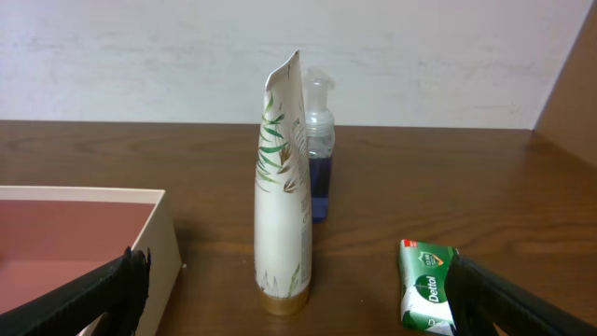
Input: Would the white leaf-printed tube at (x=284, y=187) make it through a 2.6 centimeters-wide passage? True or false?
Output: False.
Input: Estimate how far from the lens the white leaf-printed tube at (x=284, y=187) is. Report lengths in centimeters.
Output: Around 19.9 centimeters.
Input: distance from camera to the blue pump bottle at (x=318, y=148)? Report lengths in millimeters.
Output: I'd estimate 320 millimeters.
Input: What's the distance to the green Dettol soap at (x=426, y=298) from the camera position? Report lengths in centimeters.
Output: The green Dettol soap at (x=426, y=298) sits about 25.2 centimeters away.
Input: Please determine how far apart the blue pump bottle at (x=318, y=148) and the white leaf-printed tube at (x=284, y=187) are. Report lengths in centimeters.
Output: ~12.9 centimeters
